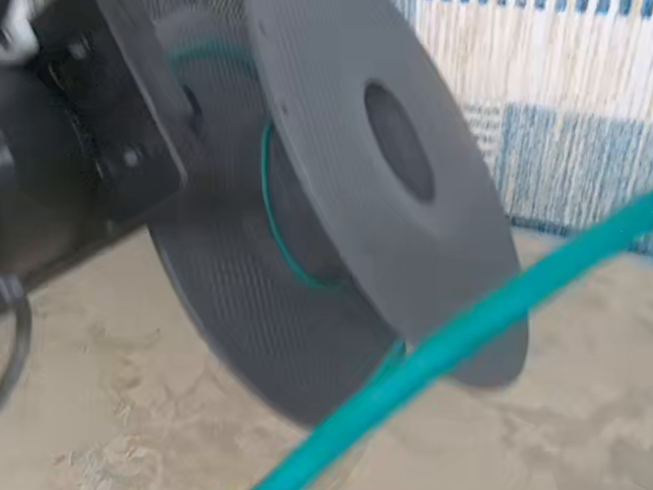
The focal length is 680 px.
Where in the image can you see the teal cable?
[608, 225]

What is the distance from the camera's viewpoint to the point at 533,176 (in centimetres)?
68.4

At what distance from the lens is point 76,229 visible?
0.563ft

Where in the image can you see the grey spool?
[380,164]

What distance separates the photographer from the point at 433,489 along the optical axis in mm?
495

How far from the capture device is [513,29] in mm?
611

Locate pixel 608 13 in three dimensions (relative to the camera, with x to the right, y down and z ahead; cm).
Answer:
(21.7, -17.5, 58.0)

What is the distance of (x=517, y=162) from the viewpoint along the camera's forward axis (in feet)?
2.239

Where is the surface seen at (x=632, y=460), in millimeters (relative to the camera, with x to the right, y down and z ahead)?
(195, 130, 517)

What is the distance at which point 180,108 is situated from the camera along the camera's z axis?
0.593 feet

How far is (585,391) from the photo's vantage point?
55.5 centimetres

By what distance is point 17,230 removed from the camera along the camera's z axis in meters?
0.149

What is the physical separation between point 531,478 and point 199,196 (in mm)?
385
